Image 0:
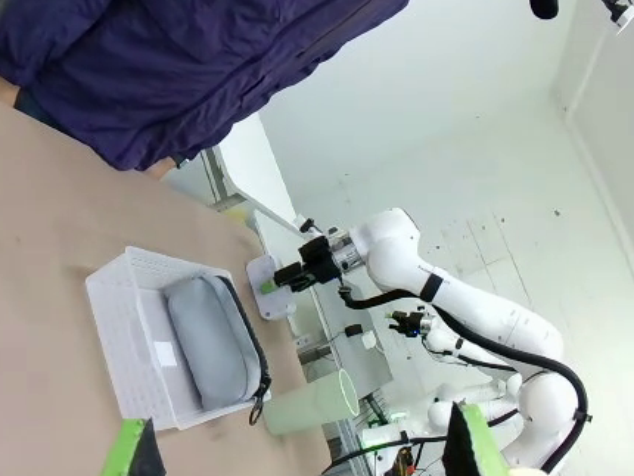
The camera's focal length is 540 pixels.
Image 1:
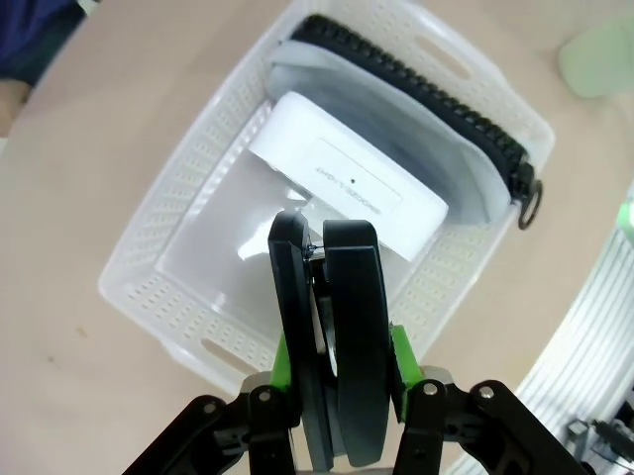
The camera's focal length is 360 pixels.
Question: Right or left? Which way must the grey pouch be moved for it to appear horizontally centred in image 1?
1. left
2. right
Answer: 1. left

